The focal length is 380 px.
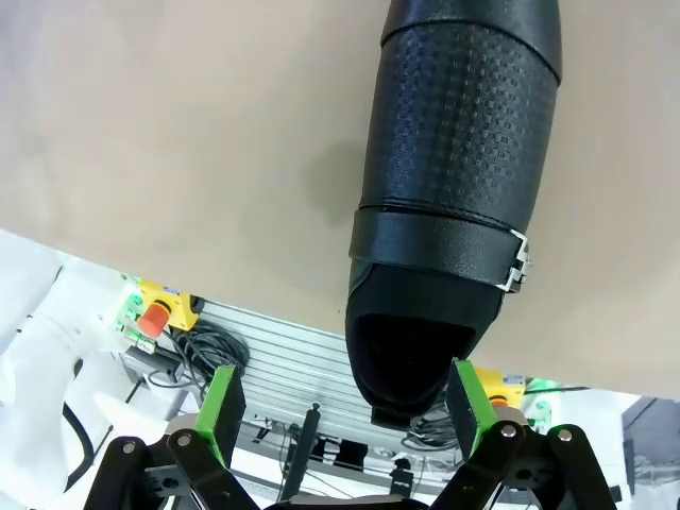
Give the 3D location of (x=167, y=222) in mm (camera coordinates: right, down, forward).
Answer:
(-134, -31, 283)

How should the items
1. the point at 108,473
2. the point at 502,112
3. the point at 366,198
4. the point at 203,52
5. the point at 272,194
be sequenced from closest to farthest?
the point at 108,473
the point at 502,112
the point at 366,198
the point at 203,52
the point at 272,194

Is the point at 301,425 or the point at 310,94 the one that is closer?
the point at 310,94

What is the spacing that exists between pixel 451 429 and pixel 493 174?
1.961ft

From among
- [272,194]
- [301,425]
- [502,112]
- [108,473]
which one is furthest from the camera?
[301,425]

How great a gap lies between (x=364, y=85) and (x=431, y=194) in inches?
3.34

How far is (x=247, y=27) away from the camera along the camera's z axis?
0.178 m

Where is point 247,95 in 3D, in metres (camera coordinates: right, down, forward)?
(-0.053, -0.096, 0.205)

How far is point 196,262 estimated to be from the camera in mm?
307

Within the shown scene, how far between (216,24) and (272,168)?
95mm

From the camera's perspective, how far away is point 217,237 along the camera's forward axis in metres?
0.283

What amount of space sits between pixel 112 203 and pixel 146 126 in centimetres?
9.1

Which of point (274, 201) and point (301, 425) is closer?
point (274, 201)

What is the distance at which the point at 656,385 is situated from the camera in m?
0.292

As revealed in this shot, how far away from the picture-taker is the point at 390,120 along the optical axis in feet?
0.486

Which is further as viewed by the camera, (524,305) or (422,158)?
(524,305)

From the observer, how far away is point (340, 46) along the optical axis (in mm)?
177

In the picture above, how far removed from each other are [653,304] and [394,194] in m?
0.248

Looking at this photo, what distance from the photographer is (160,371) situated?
2.253 ft

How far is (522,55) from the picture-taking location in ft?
0.402

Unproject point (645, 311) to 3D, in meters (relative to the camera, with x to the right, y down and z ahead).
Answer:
(0.245, 0.039, 0.238)

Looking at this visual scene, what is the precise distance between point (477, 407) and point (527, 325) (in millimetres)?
201

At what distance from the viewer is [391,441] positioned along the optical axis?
75.6cm
